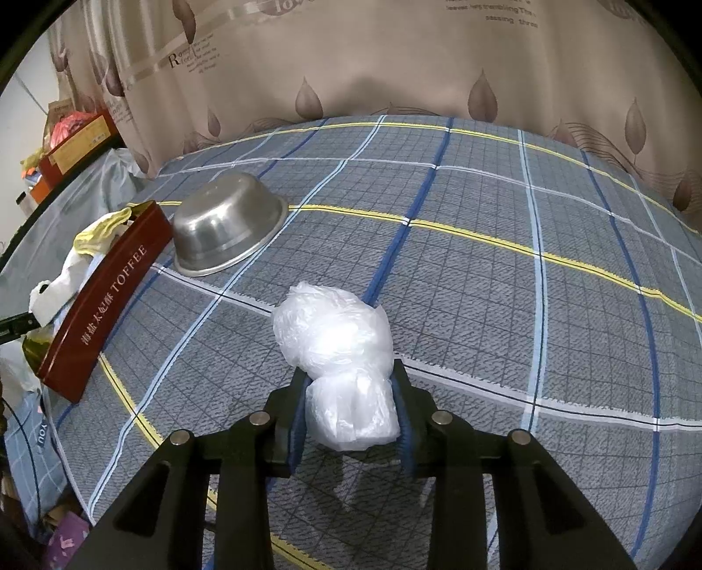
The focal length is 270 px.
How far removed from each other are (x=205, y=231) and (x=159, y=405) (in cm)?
13.8

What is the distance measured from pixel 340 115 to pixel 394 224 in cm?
31.2

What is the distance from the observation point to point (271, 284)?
17.9cm

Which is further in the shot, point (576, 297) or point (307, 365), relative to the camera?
point (576, 297)

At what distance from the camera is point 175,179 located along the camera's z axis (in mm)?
424

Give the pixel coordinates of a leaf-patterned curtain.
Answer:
[395,66]

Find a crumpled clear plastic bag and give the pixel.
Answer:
[338,351]

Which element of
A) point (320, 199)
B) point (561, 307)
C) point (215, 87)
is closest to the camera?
point (561, 307)

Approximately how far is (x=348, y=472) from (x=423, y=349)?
0.229 feet

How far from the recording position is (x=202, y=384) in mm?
136

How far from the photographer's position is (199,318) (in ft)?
0.561

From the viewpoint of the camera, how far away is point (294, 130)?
403mm

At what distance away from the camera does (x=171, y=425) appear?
121 mm

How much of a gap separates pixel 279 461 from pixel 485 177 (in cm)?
28.1

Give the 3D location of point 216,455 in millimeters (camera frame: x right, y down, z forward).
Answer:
(-40, 47, 64)

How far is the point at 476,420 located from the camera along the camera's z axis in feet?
0.340

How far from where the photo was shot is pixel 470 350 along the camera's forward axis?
12.6 cm

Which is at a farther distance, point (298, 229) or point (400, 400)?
point (298, 229)

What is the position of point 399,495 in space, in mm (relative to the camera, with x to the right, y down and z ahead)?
(21, 81, 89)
